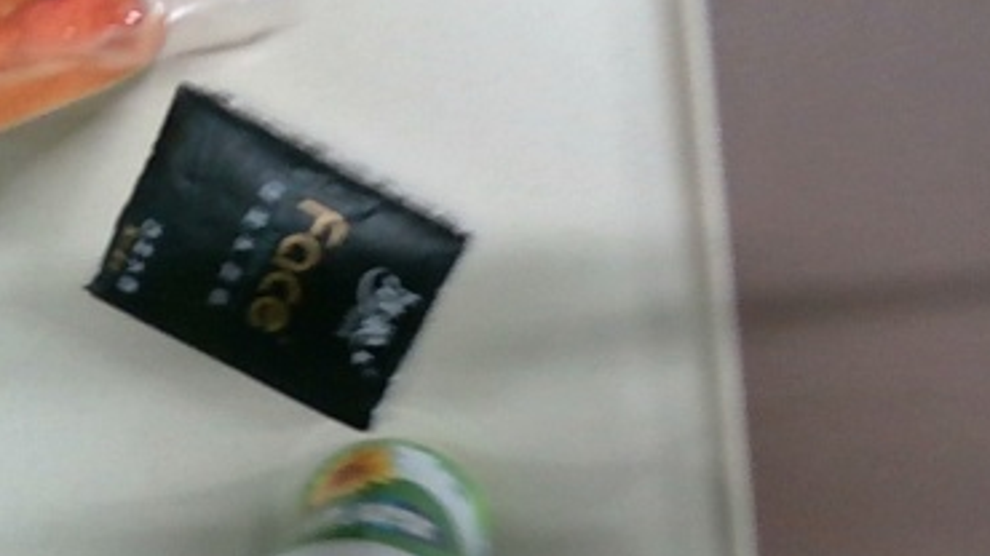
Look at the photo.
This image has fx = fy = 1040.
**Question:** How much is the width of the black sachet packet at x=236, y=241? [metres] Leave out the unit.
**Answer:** 0.070

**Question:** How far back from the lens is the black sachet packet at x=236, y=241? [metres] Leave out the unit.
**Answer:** 0.230

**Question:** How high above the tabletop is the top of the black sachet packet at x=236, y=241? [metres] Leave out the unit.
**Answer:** 0.030

